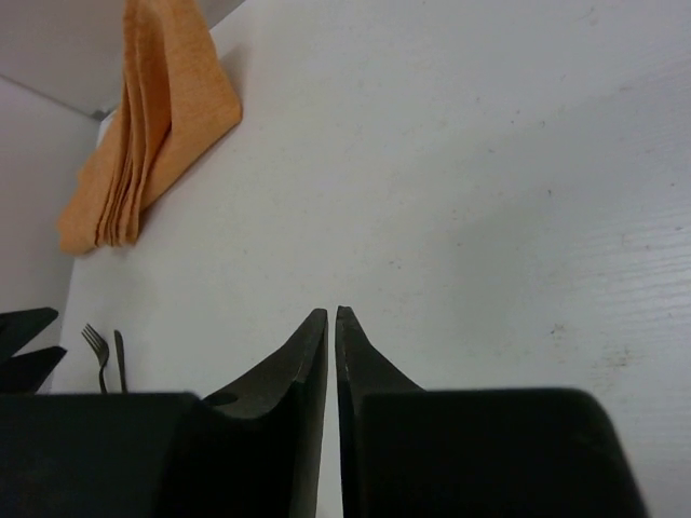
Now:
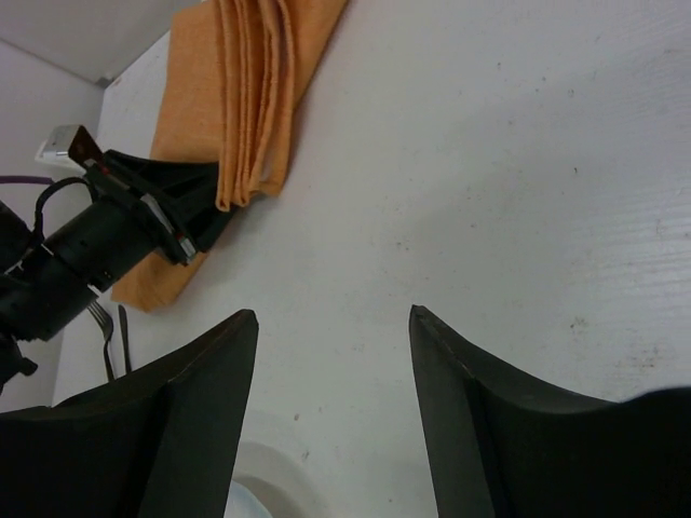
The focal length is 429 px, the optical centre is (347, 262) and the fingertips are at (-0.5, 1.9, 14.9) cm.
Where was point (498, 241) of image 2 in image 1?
[482, 257]
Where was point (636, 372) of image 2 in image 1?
[610, 372]
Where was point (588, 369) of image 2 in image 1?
[568, 371]
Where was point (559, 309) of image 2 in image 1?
[541, 317]
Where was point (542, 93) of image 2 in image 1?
[517, 124]
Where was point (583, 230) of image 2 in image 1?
[558, 245]
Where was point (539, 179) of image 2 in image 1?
[517, 200]
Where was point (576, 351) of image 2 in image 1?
[557, 355]
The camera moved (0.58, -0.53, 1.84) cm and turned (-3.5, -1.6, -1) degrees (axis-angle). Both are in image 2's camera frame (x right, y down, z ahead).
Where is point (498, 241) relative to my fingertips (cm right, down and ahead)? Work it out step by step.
In image 1: (482, 257)
Lens distortion: small
Corrected for the turn = (482, 257) rotated by (3.5, 1.6, 1) degrees = (496, 233)
Disparity in y = 233 - 241 = -8 px, too small to triangulate
Estimated depth ≈ 22.2 cm
Right of the camera = (x - centre x) × depth / focal length = (498 - 347) × 22.2 / 429 = 7.8 cm
Down from the camera = (y - centre y) × depth / focal length = (241 - 262) × 22.2 / 429 = -1.1 cm
From the fingertips = (right, down, depth) - fingertips = (7.8, -1.1, 22.2) - (-0.5, 1.9, 14.9) = (8.3, -3.0, 7.3) cm
Would the fingertips close on that exact spot? no
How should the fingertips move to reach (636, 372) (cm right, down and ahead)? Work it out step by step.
In image 1: (610, 372)
Lens distortion: small
Corrected for the turn = (610, 372) rotated by (3.5, 1.6, 1) degrees = (621, 351)
Disparity in y = 351 - 372 = -21 px
Pixels from centre = 351 - 262 = 89 px
Depth = (focal length × move down - pixels from centre × move ahead) / disparity = (429 × (-0.53) - 89 × 1.84) / (-21) = (-227.37 - 163.76) / (-21) = -391.13 / (-21) = 18.6 cm
Right of the camera ≈ 12.7 cm
Down from the camera ≈ 4.9 cm
From the fingertips = (right, down, depth) - fingertips = (12.7, 4.9, 18.6) - (-0.5, 1.9, 14.9) = (13.2, 3.0, 3.7) cm
Would the fingertips close on that exact spot? no
